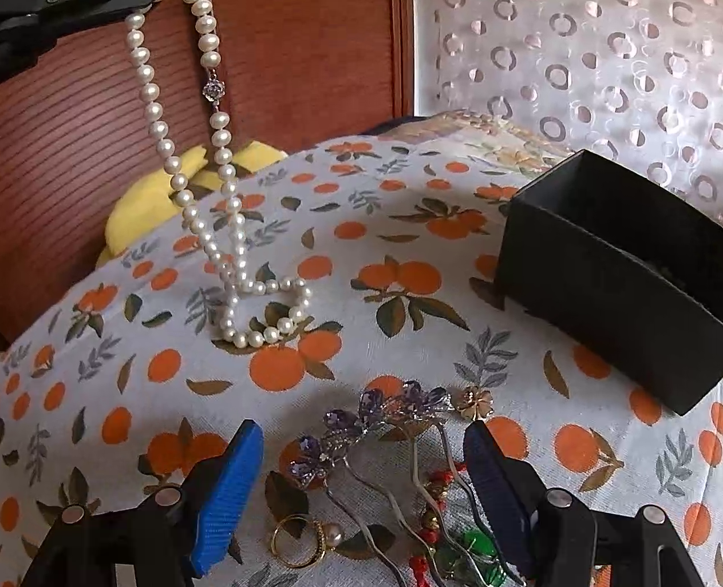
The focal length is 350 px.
Query: Can you tell how much farther the camera is from the orange-print cloth at <135, 386> than from the black open box at <622, 278>?
Result: 1.3 inches
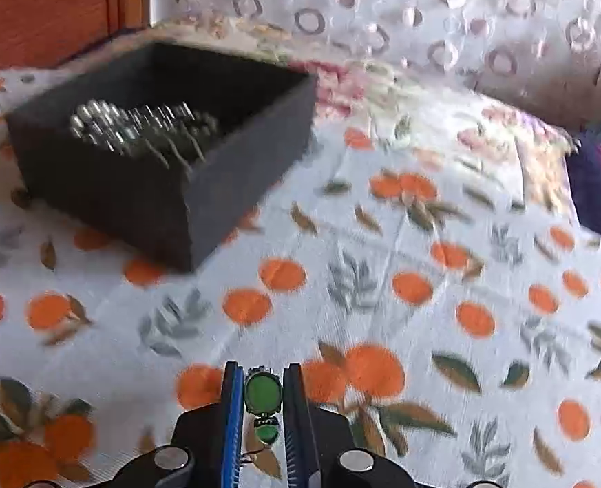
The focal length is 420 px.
Query: Can you tell how much farther the camera is from the point at <364, 37> than from the green-stone pendant at <262, 393>?
Result: 69.0 inches
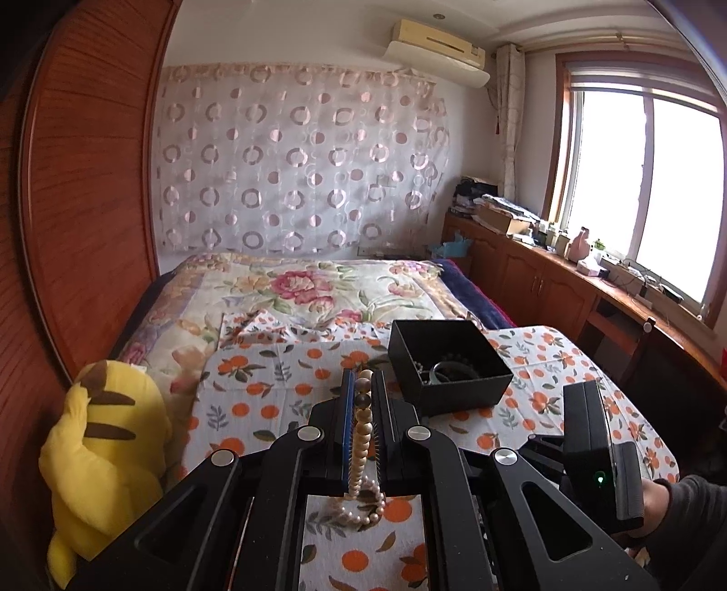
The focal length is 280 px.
Query: Can you tell how much farther the camera is from the point at <379, 282> than from the point at <131, 282>?
Result: 19.7 inches
